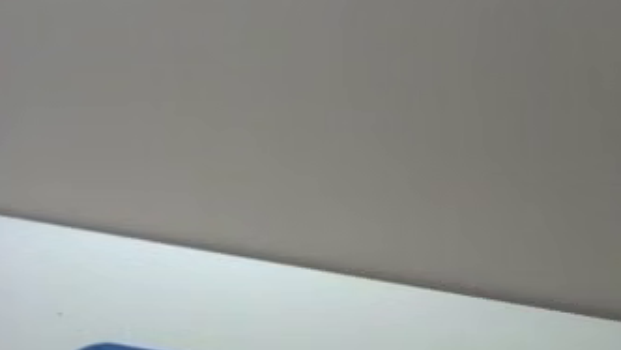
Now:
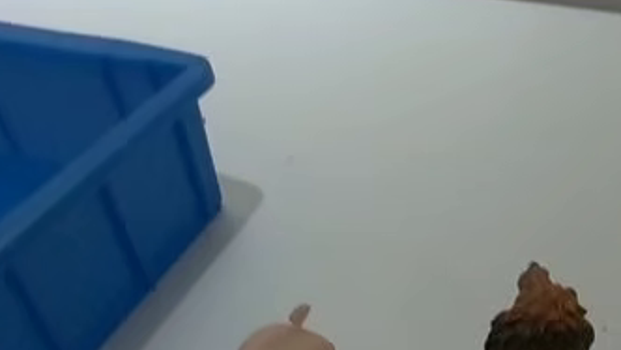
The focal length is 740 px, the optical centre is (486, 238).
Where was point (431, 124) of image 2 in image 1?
out of view
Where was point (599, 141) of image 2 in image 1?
out of view
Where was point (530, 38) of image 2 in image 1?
out of view
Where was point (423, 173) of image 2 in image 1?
out of view
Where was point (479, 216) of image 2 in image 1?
out of view
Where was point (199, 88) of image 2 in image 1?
out of view
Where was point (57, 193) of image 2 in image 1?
out of view
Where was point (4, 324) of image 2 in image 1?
out of view
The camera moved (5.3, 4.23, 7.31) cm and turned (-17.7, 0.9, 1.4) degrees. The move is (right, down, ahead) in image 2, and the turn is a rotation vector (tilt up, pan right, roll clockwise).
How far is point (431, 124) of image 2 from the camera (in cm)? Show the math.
Match in image 1: out of view, so can't triangulate
Depth by eye ≈ 40.2 cm
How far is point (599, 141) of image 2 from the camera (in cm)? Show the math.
Match in image 1: out of view, so can't triangulate
Depth by eye ≈ 39.1 cm
